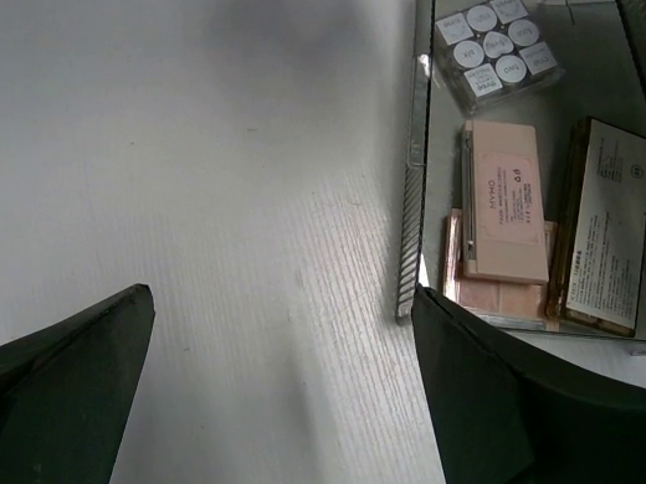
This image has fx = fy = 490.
> i need the depth for the dark-edged flat palette at (603,225)
A rough figure will do.
0.29 m.
> What depth does the camera see point (512,130) at? A rough figure will do.
0.31 m.
> what depth is point (250,76) at
A rough figure will do.
0.32 m.
> Range to point (514,62)? A rough figure will do.
0.32 m.
> Would you say point (158,233) sits under 0.2 m away from the camera? Yes or no?
No.
> camera to point (16,258) distance pls
A rough figure will do.
0.29 m.
> Tell me the distance from the viewpoint to point (239,65). A rough figure will do.
0.33 m.
> Say the depth of point (97,160). A rough figure will do.
0.30 m.
